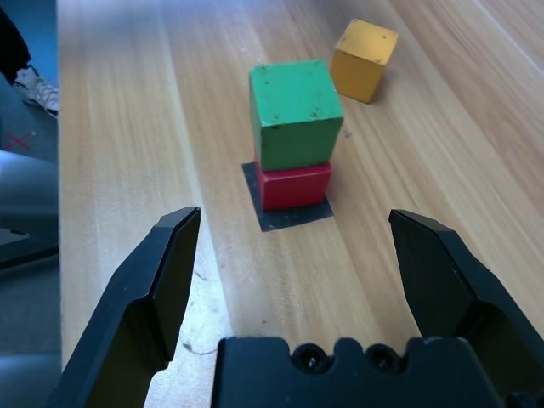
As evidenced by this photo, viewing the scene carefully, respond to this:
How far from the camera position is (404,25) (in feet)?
1.044

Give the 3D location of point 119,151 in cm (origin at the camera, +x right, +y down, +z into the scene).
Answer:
(-10.7, -3.8, 24.1)

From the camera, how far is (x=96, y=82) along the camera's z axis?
26.9 cm

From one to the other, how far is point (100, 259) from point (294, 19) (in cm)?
27.1

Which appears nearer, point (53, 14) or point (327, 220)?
point (327, 220)

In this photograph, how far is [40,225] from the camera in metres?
0.410

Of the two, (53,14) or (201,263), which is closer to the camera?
(201,263)

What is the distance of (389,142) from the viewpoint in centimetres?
25.3

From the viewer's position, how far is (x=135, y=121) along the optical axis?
0.253m

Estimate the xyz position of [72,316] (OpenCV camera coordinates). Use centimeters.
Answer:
(-11.1, 6.4, 18.9)

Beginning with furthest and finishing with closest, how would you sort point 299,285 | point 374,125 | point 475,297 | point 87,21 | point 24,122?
point 24,122, point 87,21, point 374,125, point 299,285, point 475,297

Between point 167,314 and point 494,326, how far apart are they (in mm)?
81

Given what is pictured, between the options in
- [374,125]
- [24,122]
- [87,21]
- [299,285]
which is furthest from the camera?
[24,122]

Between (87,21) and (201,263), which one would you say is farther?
(87,21)

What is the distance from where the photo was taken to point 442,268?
0.096 metres

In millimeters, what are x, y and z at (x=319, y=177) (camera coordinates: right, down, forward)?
(30, -15, 196)

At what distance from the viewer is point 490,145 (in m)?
0.252

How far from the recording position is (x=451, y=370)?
2.26 inches

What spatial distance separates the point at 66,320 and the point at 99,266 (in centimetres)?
3.4

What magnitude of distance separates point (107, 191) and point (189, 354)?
120mm

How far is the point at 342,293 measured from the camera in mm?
199

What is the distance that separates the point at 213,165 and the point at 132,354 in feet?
0.577

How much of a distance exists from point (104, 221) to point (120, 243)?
0.78 inches
